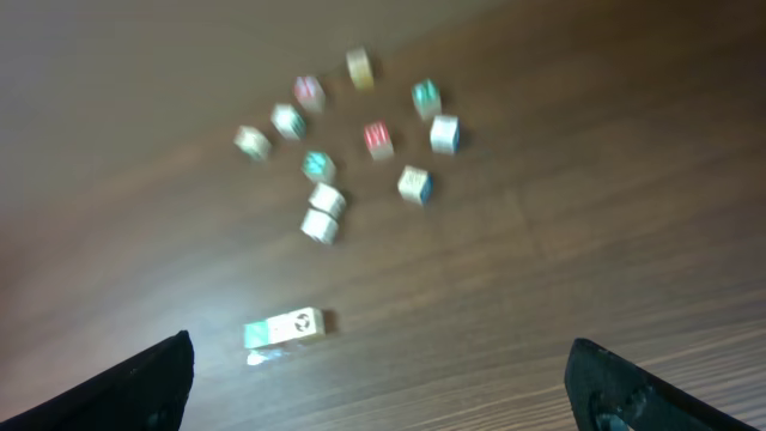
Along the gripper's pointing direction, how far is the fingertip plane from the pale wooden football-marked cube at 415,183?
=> About 0.382m.
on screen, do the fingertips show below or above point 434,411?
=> Above.
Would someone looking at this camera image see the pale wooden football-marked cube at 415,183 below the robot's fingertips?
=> Nope.
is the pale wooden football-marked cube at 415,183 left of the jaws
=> Nope.
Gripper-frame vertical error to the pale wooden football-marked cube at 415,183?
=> Down by 0.094m.
